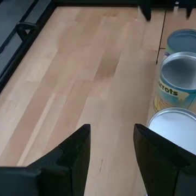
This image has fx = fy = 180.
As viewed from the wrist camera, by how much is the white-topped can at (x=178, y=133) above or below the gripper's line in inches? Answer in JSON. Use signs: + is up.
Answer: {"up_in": -2.0}
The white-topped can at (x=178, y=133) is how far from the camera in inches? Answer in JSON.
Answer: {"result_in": 7.9}
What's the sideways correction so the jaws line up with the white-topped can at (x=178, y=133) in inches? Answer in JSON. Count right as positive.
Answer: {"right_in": 3.3}
